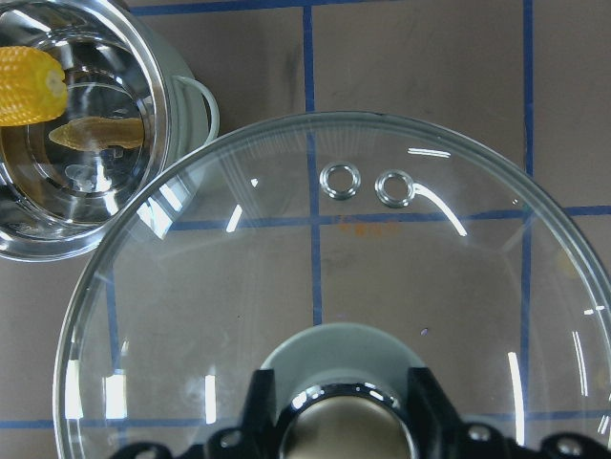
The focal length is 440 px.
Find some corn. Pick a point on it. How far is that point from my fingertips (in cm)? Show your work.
Where the fingertips would meet: at (341, 392), depth ~ 16.0 cm
Corn: at (32, 88), depth ~ 32.5 cm
Ahead = object depth - fingertip depth = 32.5 - 16.0 = 16.5 cm
Right of the fingertips ~ -21.7 cm
Down from the fingertips ~ -16.2 cm
Distance = sqrt(ahead**2 + right**2 + down**2) = sqrt(16.5**2 + (-21.7)**2 + (-16.2)**2) = 31.7 cm
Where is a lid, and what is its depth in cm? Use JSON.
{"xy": [387, 224], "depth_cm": 48.1}
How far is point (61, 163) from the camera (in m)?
0.462
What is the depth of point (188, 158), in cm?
21.7
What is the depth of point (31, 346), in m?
0.528
